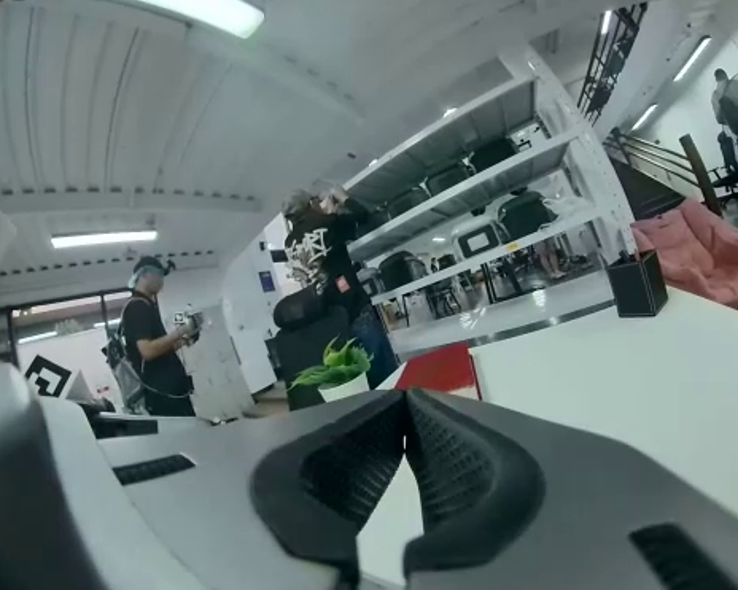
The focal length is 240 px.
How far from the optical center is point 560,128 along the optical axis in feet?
3.59

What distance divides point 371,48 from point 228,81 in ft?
3.91

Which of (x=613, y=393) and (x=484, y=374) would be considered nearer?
(x=613, y=393)

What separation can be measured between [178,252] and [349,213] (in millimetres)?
3901

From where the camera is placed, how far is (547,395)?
0.31 meters

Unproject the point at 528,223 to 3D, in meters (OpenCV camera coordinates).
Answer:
(0.911, -0.400, 1.153)

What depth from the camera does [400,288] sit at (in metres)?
1.65

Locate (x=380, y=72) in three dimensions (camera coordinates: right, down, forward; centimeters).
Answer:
(4.6, -203.9, 168.5)

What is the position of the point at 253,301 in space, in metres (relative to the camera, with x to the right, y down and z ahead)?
(-2.272, 0.151, 4.618)

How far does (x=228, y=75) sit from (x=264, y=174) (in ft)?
4.63

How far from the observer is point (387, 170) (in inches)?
63.85

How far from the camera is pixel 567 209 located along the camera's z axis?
3.422 feet

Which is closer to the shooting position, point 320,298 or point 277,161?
point 320,298

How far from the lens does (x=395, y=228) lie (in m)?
1.57

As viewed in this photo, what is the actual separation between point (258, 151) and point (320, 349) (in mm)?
2380

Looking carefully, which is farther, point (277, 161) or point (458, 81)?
point (277, 161)

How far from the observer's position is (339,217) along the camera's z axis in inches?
51.42

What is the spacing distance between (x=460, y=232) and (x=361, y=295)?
0.75 meters

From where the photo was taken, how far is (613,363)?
269mm

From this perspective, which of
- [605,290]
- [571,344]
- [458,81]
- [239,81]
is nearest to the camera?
[571,344]

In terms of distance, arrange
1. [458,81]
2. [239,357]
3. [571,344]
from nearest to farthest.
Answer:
[571,344] → [458,81] → [239,357]

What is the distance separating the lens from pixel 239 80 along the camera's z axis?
4.499ft

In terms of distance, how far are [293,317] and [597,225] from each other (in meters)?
2.03
